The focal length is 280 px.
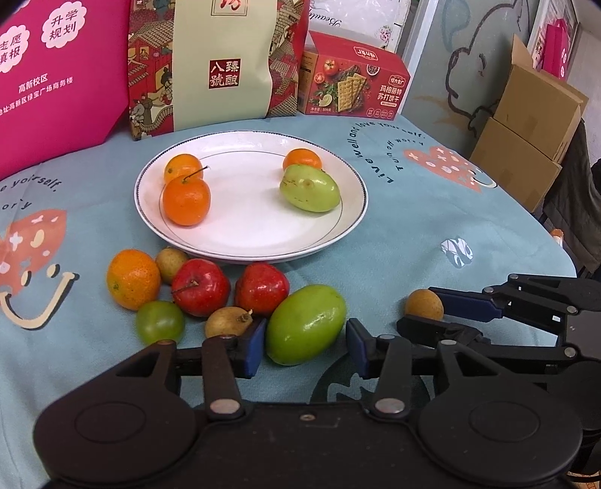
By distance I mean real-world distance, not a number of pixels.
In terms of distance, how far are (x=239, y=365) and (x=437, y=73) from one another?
0.958 meters

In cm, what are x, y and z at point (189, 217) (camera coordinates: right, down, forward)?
(-8.8, -3.0, 19.4)

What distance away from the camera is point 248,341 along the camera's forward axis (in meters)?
0.111

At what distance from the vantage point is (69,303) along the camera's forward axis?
134 millimetres

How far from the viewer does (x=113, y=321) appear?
13.8 cm

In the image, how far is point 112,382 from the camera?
0.058 m

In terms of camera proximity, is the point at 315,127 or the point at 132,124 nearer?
the point at 132,124

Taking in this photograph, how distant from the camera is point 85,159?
0.815 ft

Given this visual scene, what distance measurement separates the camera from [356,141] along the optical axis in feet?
1.289

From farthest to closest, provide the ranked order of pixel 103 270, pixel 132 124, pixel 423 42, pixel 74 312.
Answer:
pixel 423 42
pixel 132 124
pixel 103 270
pixel 74 312

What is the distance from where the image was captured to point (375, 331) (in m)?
0.168

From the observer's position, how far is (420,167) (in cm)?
38.3

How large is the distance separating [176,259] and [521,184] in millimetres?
1190

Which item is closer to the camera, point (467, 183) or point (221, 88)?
point (221, 88)

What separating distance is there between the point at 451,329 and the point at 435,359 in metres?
0.054

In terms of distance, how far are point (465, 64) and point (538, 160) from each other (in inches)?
17.83

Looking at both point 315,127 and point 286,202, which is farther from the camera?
point 315,127

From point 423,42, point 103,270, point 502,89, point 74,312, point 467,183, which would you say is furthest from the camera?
point 502,89

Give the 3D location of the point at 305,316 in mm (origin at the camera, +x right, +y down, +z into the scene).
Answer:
(-1, 28, 134)

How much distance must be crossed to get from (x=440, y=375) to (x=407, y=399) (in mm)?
24

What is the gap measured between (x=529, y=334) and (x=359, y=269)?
173 mm

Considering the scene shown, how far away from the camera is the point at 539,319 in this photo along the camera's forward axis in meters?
0.128

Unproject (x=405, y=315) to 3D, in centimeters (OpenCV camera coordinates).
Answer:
(6.2, 3.6, 16.8)
